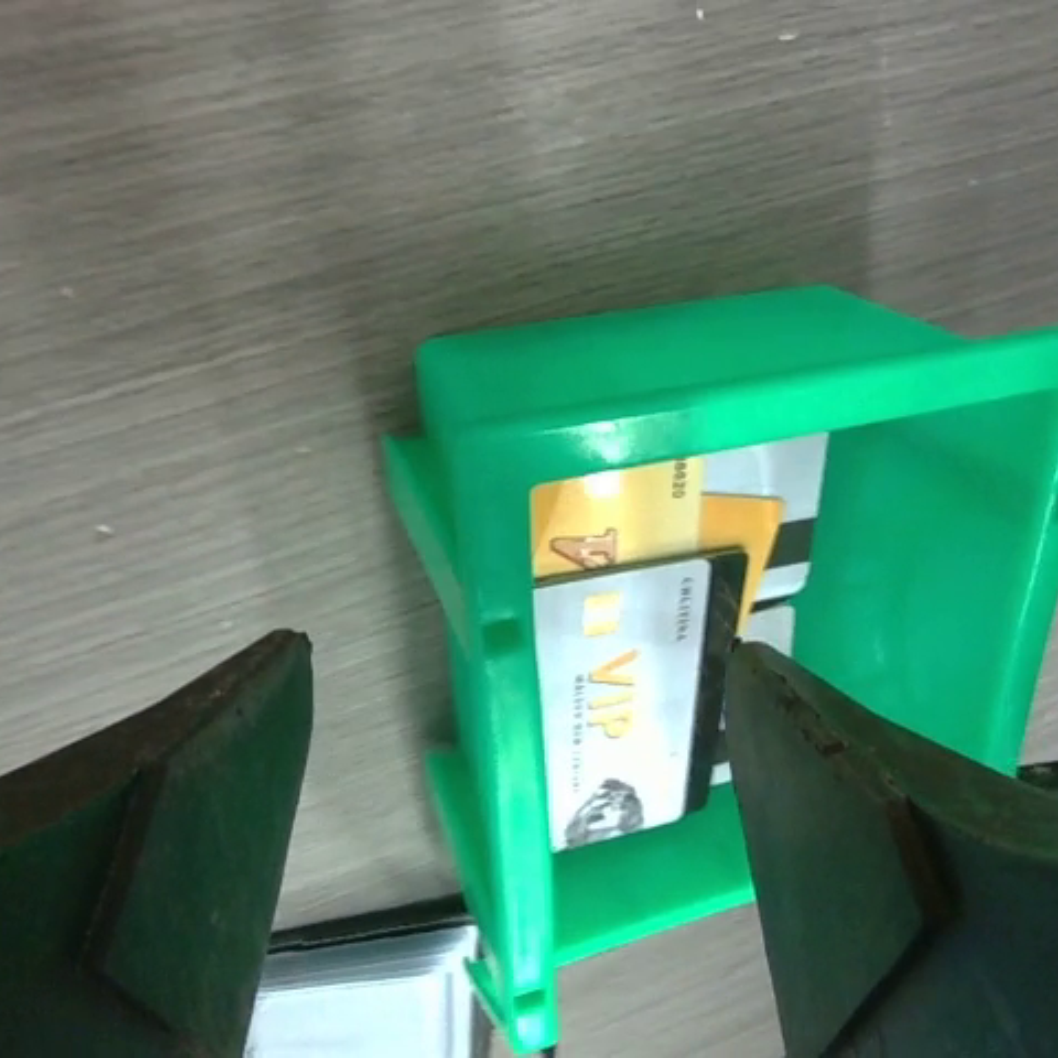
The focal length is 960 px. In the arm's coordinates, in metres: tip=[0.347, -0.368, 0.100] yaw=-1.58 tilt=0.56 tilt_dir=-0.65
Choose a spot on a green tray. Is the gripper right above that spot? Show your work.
Green tray: at (1015, 446)
Where the gripper would land: (515, 649)
Gap right in the image ≈ 0.103 m
Gap up in the image ≈ 0.019 m
Image right, in the arm's axes = (cos(yaw), sin(yaw)) = (cos(-1.58), sin(-1.58)) = (-0.009, -1.000)
Image up, in the arm's axes = (-sin(yaw), cos(yaw)) = (1.000, -0.009)
Move = gap right × image right + gap up × image up = 0.103 × (-0.009, -1.000) + 0.019 × (1.000, -0.009) = (0.018, -0.103) m
Target = tip + move = (0.347, -0.368) + (0.018, -0.103) = (0.365, -0.471) m
Distance to move = √(0.018² + (-0.103)²) = 0.105 m
Lined up (within 0.02 m)? 0.105 ≥ 0.02, so no
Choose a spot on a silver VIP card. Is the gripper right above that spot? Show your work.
Silver VIP card: at (618, 618)
Where the gripper would land: (515, 649)
Gap right in the image ≈ 0.045 m
Gap up in the image ≈ -0.033 m, ignoring height (the point only appears above the landing spot because of the viewpoint)
Image right, in the arm's axes = (cos(yaw), sin(yaw)) = (cos(-1.58), sin(-1.58)) = (-0.009, -1.000)
Image up, in the arm's axes = (-sin(yaw), cos(yaw)) = (1.000, -0.009)
Move = gap right × image right + gap up × image up = 0.045 × (-0.009, -1.000) + (-0.033) × (1.000, -0.009) = (-0.033, -0.045) m
Target = tip + move = (0.347, -0.368) + (-0.033, -0.045) = (0.314, -0.413) m
Distance to move = √((-0.033)² + (-0.045)²) = 0.056 m
Lined up (within 0.02 m)? 0.056 ≥ 0.02, so no
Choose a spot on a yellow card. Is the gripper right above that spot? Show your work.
Yellow card: at (741, 519)
Where the gripper would land: (515, 649)
Gap right in the image ≈ 0.077 m
Gap up in the image ≈ -0.013 m, ignoring height (the point only appears above the landing spot because of the viewpoint)
Image right, in the arm's axes = (cos(yaw), sin(yaw)) = (cos(-1.58), sin(-1.58)) = (-0.009, -1.000)
Image up, in the arm's axes = (-sin(yaw), cos(yaw)) = (1.000, -0.009)
Move = gap right × image right + gap up × image up = 0.077 × (-0.009, -1.000) + (-0.013) × (1.000, -0.009) = (-0.014, -0.077) m
Target = tip + move = (0.347, -0.368) + (-0.014, -0.077) = (0.333, -0.445) m
Distance to move = √((-0.014)² + (-0.077)²) = 0.078 m
Lined up (within 0.02 m)? 0.078 ≥ 0.02, so no
